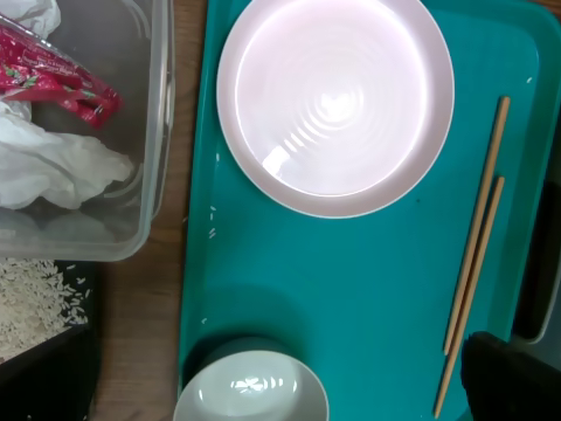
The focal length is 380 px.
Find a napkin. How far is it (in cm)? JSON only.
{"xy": [14, 158], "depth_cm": 24.2}
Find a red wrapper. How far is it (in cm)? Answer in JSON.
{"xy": [14, 63], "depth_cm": 21.5}
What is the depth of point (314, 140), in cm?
30.4
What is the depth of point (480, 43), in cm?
32.0
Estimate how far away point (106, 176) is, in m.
0.270
